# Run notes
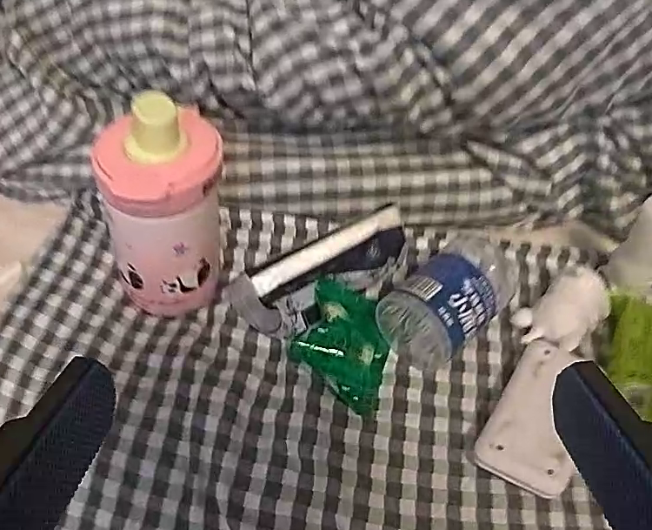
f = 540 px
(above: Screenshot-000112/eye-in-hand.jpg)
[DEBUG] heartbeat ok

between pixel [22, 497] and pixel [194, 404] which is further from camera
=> pixel [194, 404]
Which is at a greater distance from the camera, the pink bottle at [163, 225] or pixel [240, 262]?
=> pixel [240, 262]
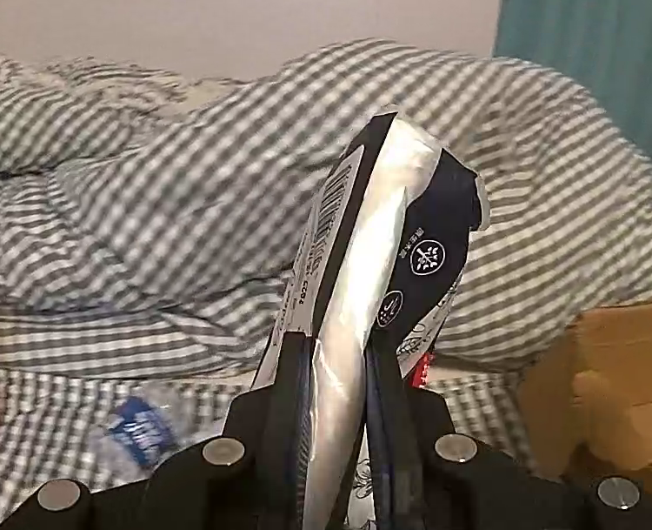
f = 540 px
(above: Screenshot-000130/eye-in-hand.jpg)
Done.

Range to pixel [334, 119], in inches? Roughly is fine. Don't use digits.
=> nineteen inches
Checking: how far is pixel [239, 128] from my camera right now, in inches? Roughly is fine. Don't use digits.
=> nineteen inches
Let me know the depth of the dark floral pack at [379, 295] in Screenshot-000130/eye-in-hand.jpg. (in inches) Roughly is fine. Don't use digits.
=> five inches
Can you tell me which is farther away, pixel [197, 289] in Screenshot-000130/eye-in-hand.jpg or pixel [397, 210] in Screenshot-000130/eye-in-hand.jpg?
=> pixel [197, 289] in Screenshot-000130/eye-in-hand.jpg
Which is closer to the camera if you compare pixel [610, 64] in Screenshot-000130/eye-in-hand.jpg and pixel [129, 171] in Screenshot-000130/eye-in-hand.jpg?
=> pixel [129, 171] in Screenshot-000130/eye-in-hand.jpg
